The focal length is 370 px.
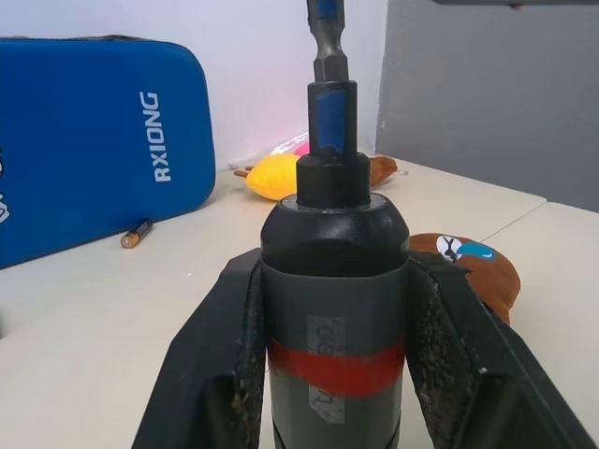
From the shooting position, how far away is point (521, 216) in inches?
17.78

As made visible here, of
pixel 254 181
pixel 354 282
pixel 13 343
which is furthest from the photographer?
pixel 254 181

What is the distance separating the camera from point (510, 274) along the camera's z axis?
26.7cm

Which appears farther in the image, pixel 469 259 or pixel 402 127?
pixel 402 127

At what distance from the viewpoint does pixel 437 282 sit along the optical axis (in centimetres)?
7.4

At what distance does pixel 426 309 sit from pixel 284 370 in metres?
0.035

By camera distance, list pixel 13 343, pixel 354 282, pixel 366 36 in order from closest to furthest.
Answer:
pixel 354 282 < pixel 13 343 < pixel 366 36

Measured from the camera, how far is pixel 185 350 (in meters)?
0.064

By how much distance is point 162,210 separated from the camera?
16.75 inches

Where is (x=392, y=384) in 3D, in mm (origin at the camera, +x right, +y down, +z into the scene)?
(21, 36, 84)

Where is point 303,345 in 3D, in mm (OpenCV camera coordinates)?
(1, 25, 79)

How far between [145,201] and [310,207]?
36.9 cm

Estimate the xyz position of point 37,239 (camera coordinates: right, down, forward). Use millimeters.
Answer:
(-249, 13, 349)

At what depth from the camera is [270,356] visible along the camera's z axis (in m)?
0.089

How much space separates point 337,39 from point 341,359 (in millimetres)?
66

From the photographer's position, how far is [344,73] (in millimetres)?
76

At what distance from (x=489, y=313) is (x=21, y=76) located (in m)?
0.372

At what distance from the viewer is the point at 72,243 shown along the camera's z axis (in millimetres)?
372

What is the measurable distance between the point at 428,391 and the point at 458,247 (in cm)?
23.0

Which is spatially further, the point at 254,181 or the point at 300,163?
the point at 254,181

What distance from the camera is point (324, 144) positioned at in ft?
0.255

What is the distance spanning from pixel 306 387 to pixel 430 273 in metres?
0.037

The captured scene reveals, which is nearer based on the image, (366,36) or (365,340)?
(365,340)
